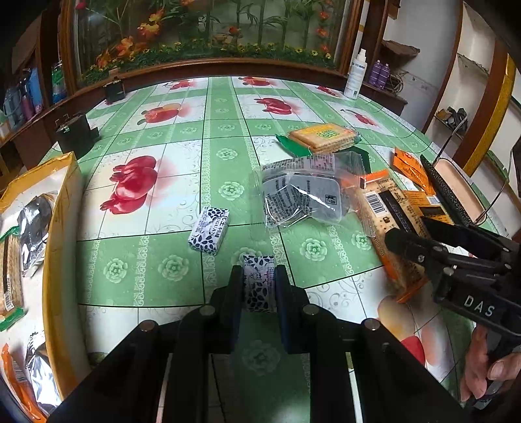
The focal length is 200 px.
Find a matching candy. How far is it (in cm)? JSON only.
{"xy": [209, 230], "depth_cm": 13.2}
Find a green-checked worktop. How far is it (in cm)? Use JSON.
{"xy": [225, 107], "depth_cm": 30.0}
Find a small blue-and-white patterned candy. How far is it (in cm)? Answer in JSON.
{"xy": [258, 283], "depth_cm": 11.2}
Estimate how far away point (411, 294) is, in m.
0.113
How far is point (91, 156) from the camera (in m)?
0.198
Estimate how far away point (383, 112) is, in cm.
41.2
